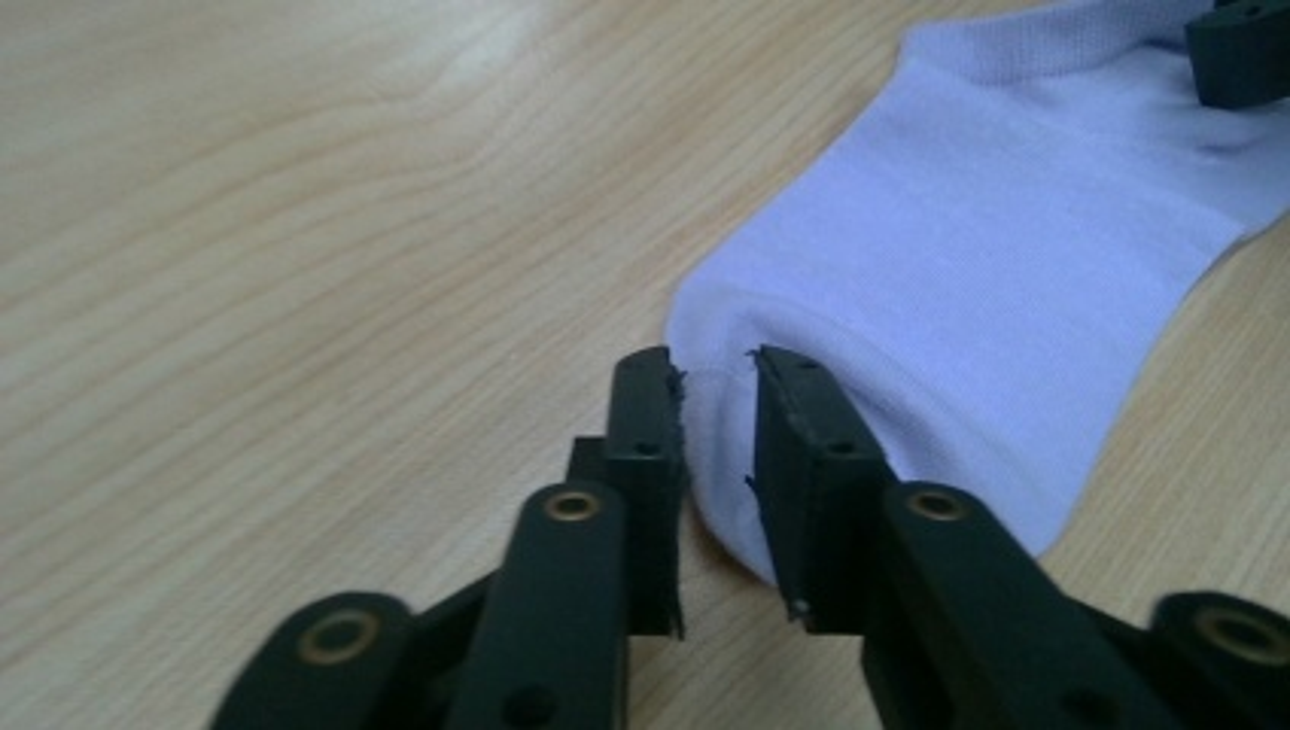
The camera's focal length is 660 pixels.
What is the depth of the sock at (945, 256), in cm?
14.1
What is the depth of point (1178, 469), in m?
0.13
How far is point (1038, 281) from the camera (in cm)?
14.2
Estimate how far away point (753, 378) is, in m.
0.11
